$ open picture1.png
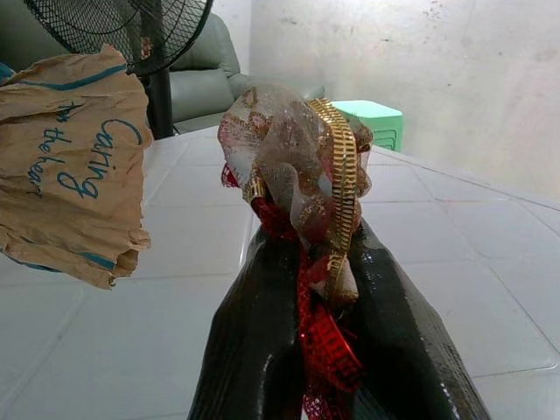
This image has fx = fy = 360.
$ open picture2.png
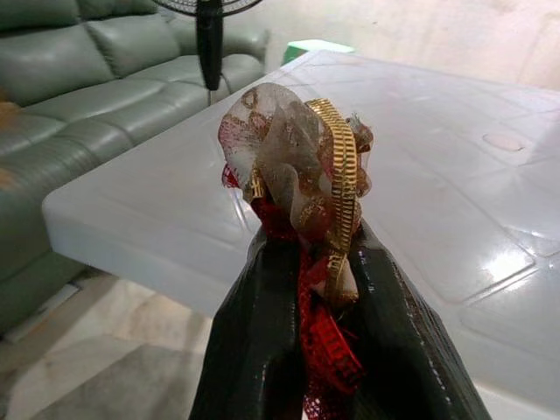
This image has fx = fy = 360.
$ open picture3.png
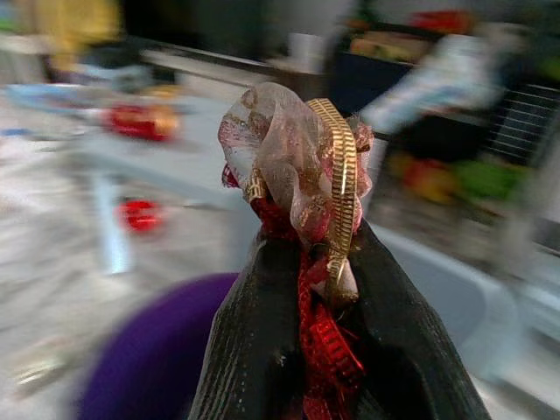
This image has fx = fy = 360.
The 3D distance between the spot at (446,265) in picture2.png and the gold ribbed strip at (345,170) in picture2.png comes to 21.8 centimeters.
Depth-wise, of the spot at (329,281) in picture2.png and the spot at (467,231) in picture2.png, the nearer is the spot at (329,281) in picture2.png.
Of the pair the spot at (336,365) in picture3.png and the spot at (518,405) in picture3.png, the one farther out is the spot at (518,405) in picture3.png.
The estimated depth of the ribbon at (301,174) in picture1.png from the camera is 6.9 centimeters.
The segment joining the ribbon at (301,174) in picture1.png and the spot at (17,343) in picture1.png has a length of 23.5 centimeters.
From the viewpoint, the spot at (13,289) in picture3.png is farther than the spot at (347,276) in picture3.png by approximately 102.4 centimeters.
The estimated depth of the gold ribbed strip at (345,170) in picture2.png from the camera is 6.6 centimeters.
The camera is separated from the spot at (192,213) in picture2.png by 28.2 centimeters.
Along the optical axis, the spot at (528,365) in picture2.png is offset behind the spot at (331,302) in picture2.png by 12.7 centimeters.
